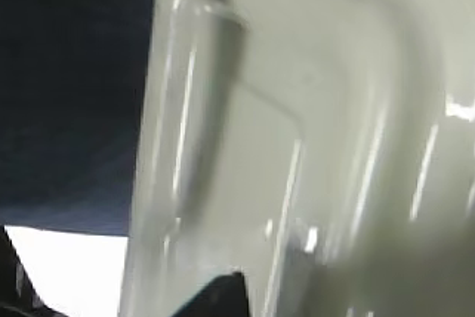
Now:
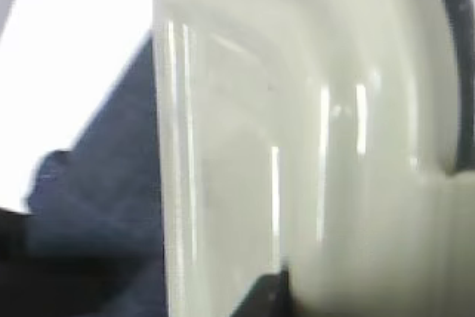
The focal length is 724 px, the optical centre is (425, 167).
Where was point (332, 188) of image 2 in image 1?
moved
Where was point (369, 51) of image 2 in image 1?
moved
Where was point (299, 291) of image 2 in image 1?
moved
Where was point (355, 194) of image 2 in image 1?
moved
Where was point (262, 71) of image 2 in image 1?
moved
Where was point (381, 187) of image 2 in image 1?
moved
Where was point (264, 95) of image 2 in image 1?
moved
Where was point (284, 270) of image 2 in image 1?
moved
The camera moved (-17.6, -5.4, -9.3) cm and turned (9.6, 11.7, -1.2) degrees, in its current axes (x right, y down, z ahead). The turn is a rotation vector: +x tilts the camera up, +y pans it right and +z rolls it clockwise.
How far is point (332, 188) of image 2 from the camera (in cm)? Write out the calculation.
In image 1: it moved, so can't triangulate
Depth: about 9.5 cm
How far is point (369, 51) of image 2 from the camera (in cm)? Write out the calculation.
In image 1: it moved, so can't triangulate
Depth: about 9.2 cm
